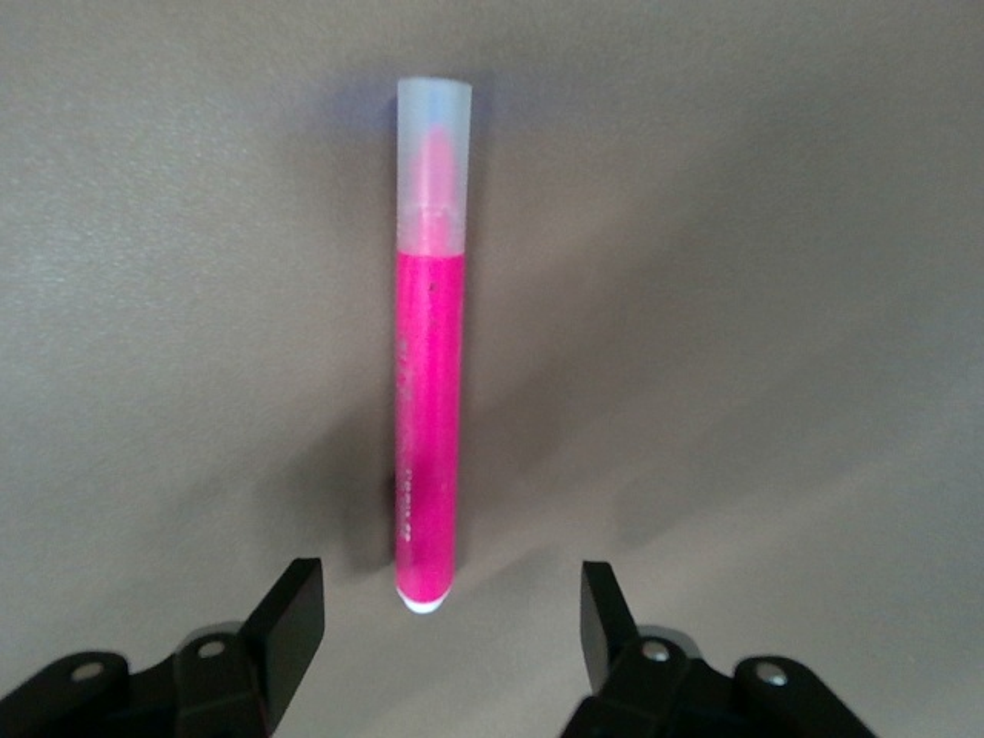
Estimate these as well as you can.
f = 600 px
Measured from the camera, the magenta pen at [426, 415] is 5.5 inches away.
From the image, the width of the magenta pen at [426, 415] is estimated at 0.6 inches.
